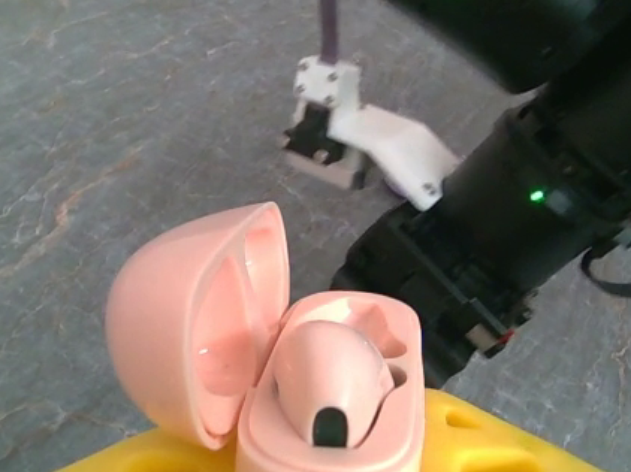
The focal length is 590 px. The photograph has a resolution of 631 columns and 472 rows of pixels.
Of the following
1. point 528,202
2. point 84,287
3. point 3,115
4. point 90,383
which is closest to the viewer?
point 528,202

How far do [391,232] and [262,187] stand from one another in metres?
0.247

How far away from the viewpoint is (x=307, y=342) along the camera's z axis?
0.221ft

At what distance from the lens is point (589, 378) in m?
0.386

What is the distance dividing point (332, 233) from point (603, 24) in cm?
27.8

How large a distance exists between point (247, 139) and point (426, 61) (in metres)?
0.221

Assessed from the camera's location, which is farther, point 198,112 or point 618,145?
point 198,112

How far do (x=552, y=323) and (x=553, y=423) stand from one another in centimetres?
7.4

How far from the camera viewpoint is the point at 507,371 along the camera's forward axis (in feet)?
1.244

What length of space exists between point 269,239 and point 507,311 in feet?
0.485

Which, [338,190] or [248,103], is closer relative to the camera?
[338,190]

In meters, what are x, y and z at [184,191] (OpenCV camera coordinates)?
(-0.095, -0.032, 0.430)

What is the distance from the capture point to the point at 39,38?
0.513m

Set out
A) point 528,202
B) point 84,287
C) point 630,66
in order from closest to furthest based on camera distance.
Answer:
1. point 630,66
2. point 528,202
3. point 84,287

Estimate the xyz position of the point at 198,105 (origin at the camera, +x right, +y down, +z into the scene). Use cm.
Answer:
(-9.8, -11.0, 49.0)

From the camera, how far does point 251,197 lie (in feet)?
1.433

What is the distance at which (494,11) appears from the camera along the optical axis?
166mm

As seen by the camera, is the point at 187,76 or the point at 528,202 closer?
the point at 528,202

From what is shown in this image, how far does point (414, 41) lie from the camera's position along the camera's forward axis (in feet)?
1.975

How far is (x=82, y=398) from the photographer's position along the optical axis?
328 mm

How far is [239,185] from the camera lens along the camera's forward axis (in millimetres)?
441

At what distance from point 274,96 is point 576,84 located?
352 millimetres

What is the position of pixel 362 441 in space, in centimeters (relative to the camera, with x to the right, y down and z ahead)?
(0.5, 2.1, 6.2)
